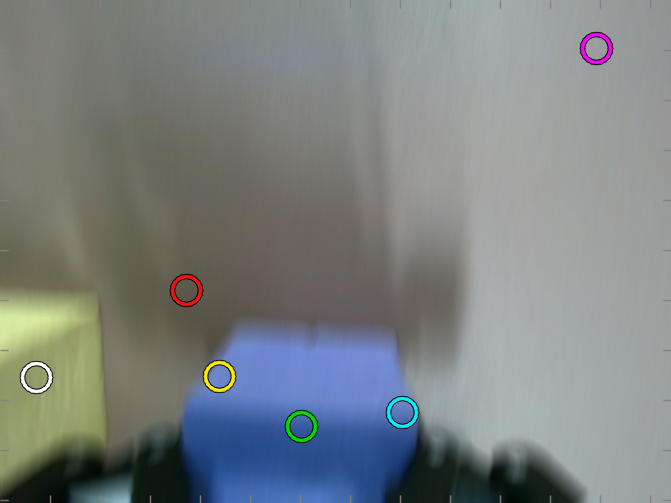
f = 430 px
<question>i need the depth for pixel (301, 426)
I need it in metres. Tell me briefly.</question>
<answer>The camera is 0.106m from pixel (301, 426).</answer>
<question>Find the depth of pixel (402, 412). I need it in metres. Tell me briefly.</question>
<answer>Maybe 0.111m.</answer>
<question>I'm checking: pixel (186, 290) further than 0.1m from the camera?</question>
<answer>yes</answer>
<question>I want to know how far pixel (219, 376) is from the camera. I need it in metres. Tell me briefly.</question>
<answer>Estimated at 0.121m.</answer>
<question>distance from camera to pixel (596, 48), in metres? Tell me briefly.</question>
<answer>It's 0.139m away.</answer>
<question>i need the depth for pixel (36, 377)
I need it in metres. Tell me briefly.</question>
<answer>Estimated at 0.139m.</answer>
